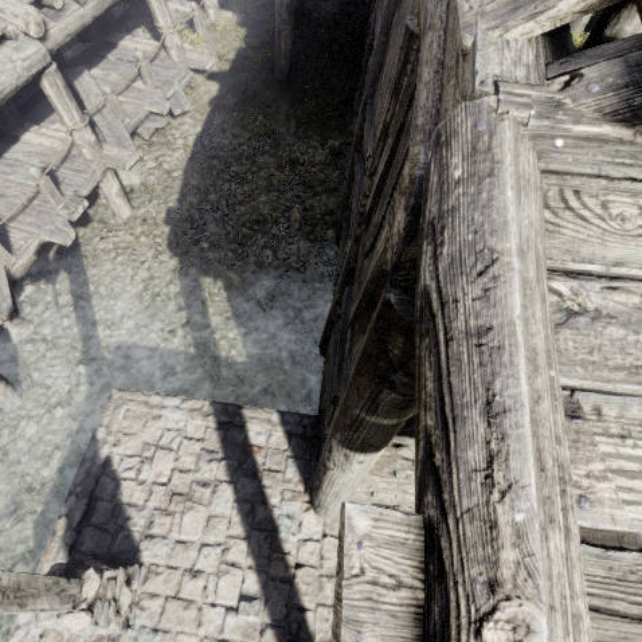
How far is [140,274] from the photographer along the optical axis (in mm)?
9441

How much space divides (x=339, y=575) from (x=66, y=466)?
26.6ft

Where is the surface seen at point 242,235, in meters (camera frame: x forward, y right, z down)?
(9.85, -1.84, -1.99)

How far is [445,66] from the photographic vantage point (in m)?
2.20

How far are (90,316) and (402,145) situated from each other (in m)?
8.10

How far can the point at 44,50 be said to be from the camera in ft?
22.8

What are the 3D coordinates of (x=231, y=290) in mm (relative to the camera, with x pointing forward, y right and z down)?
(9312, -1975, -674)

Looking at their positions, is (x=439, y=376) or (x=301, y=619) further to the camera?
(x=301, y=619)

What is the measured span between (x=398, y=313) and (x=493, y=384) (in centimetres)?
98

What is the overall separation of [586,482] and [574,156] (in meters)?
1.09

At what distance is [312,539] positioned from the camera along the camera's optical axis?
6.07m

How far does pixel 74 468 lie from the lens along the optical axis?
7.58 meters

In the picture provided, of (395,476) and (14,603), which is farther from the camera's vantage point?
(395,476)

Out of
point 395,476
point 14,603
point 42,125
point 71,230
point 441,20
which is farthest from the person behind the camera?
point 42,125

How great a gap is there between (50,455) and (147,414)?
8.30ft

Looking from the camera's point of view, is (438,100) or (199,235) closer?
(438,100)

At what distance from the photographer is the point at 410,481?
5.43 meters

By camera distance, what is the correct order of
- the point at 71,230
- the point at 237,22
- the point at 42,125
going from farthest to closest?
the point at 237,22, the point at 42,125, the point at 71,230

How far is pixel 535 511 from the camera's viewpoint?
110 cm

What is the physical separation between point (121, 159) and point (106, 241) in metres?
2.07

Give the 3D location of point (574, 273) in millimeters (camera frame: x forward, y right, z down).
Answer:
(1534, 876, -169)

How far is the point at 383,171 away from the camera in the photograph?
385 centimetres

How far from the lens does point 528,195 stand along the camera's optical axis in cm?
146
